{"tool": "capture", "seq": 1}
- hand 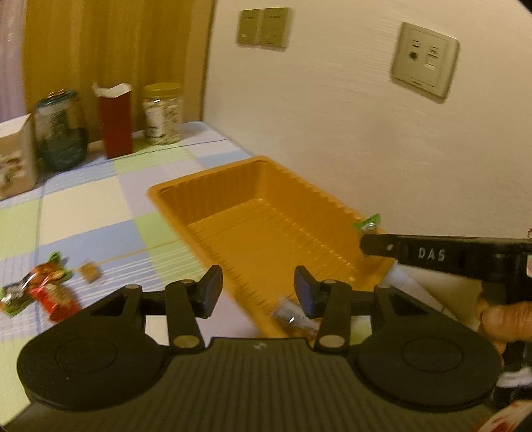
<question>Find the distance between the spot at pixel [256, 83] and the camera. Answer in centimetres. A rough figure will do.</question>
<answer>Approx. 49 cm.</answer>
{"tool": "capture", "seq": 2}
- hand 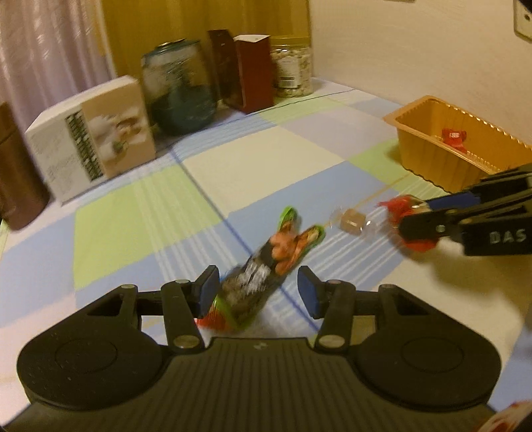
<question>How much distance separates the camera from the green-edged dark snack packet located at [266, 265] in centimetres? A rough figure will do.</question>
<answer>Approx. 18 cm.</answer>
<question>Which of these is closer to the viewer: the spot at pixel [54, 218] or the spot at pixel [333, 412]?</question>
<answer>The spot at pixel [333, 412].</answer>
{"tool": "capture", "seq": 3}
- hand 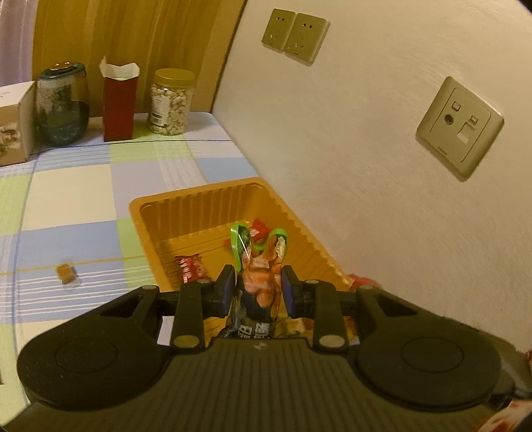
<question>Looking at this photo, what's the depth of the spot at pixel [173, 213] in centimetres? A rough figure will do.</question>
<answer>Approx. 32 cm.</answer>
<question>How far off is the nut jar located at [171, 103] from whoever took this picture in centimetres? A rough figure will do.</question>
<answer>Approx. 48 cm.</answer>
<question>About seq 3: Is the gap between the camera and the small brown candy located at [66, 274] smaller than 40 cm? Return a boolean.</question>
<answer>True</answer>
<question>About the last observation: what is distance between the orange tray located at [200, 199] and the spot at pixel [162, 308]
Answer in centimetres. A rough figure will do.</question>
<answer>Approx. 26 cm.</answer>
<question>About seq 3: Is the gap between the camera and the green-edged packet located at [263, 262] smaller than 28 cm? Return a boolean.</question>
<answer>True</answer>
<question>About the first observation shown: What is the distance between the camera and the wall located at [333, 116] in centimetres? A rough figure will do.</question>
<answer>Approx. 37 cm.</answer>
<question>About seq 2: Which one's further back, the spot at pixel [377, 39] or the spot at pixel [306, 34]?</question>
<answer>The spot at pixel [306, 34].</answer>
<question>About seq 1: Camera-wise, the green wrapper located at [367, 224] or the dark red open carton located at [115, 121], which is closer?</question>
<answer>The green wrapper.</answer>
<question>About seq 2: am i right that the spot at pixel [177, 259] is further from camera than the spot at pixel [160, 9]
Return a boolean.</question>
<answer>False</answer>
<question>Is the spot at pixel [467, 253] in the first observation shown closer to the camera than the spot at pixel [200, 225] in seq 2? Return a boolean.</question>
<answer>True</answer>
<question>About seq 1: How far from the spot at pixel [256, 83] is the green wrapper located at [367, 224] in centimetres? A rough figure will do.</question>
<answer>Approx. 41 cm.</answer>
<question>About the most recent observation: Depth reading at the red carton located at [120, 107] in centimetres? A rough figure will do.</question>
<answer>Approx. 41 cm.</answer>
